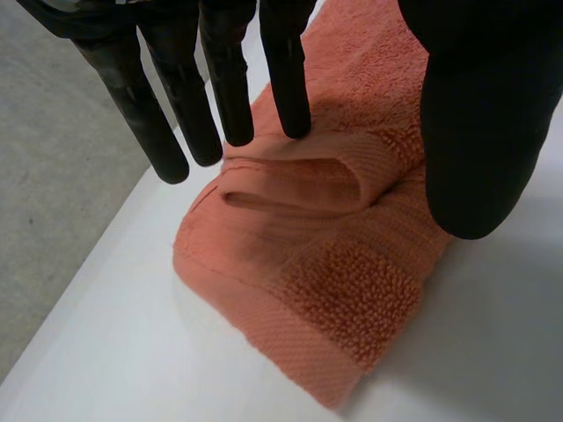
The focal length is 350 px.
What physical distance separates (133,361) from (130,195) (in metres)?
0.427

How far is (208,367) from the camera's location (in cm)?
17.8

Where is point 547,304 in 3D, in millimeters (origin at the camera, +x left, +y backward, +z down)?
(-83, -107, 28)

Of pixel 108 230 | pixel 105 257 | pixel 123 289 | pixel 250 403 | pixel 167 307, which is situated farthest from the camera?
pixel 108 230

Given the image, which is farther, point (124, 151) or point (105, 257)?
point (124, 151)

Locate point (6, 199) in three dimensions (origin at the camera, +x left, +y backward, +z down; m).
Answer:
(0.422, -0.523, -0.023)

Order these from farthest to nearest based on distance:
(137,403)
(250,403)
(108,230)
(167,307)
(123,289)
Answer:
(108,230), (123,289), (167,307), (137,403), (250,403)

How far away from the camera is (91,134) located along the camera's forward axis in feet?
1.913

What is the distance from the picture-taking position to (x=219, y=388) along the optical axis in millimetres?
163

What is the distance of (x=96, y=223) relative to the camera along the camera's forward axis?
59.6 centimetres

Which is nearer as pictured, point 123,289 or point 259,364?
point 259,364

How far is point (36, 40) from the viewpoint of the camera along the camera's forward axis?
532mm

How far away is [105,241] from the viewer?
547 mm

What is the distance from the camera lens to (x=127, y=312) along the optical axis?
0.296 m

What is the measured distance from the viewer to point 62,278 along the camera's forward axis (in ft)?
1.874

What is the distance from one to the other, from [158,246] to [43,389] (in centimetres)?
19.7

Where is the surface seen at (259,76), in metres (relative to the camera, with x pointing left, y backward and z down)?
(0.027, -0.417, -0.166)

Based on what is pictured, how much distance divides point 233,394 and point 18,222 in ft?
1.797

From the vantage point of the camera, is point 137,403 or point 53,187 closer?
point 137,403

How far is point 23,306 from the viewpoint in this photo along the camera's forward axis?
21.41 inches

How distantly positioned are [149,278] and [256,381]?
0.191 metres

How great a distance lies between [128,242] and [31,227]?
23.6cm

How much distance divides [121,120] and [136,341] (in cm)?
47.6
